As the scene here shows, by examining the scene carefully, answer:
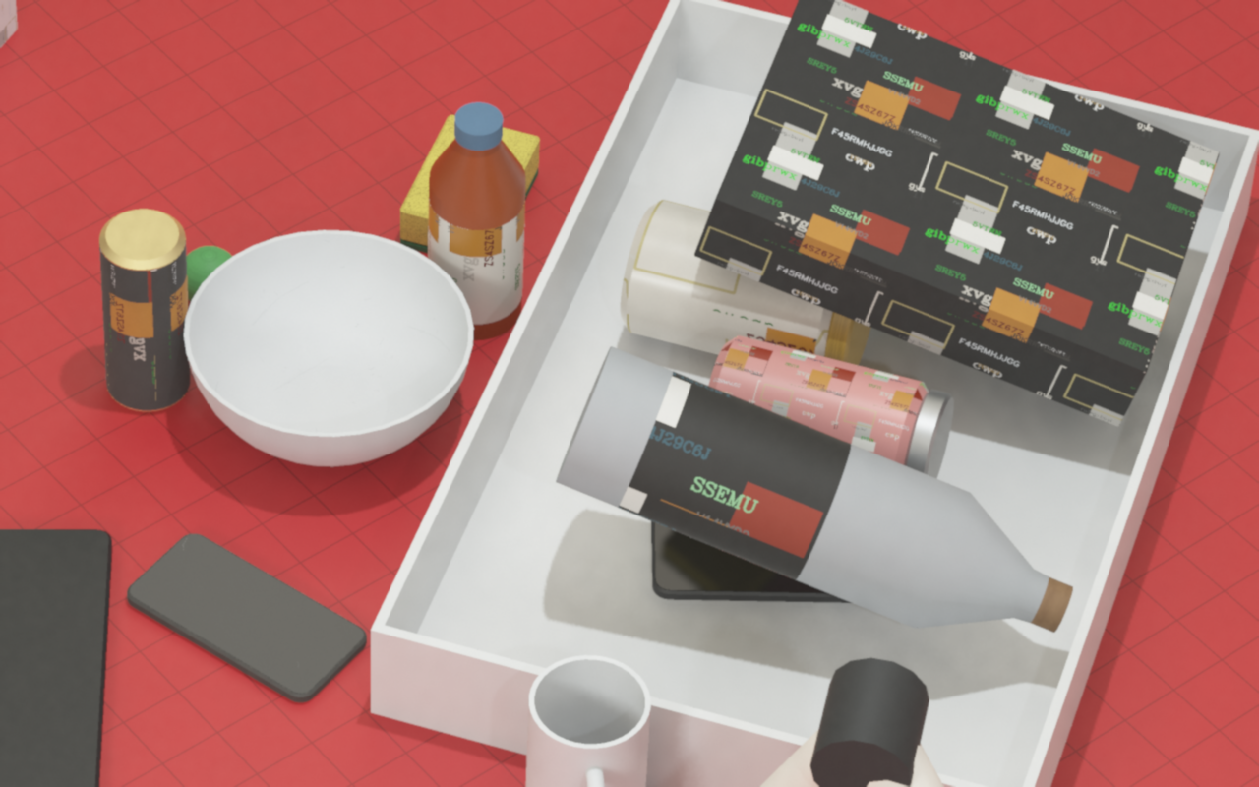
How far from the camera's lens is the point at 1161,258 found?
10.740 feet

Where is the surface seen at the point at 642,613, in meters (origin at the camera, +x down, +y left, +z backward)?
(0.134, -0.008, -3.196)

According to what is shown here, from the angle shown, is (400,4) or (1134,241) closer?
(1134,241)

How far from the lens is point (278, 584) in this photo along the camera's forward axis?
319.4 centimetres

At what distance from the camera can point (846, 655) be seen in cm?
317.8

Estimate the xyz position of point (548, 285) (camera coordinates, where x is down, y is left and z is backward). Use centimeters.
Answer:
(-6.8, 5.1, -329.6)

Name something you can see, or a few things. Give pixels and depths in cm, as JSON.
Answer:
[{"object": "box", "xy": [960, 207], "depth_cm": 326.1}, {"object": "bottle", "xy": [799, 502], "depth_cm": 309.3}]

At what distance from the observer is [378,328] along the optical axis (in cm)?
333.4

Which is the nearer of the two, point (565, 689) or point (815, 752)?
point (815, 752)

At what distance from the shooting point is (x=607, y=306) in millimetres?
3377

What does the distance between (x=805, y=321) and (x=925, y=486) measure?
20.3 centimetres

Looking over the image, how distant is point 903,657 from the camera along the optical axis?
3.179 meters

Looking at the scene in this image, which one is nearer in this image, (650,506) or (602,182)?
(650,506)

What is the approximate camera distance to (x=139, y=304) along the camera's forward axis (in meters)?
3.227

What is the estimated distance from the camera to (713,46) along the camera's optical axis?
350.0 cm

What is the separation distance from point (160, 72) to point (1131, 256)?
689 mm

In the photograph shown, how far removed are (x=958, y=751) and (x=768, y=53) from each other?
577 mm

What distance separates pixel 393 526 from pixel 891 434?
318mm
